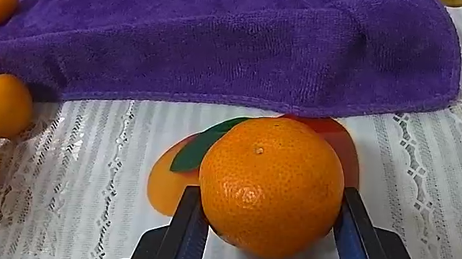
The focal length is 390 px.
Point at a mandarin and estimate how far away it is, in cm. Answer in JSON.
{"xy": [271, 187], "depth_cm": 9.5}
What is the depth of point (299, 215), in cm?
9.5
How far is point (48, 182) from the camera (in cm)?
15.4
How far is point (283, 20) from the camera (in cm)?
15.2
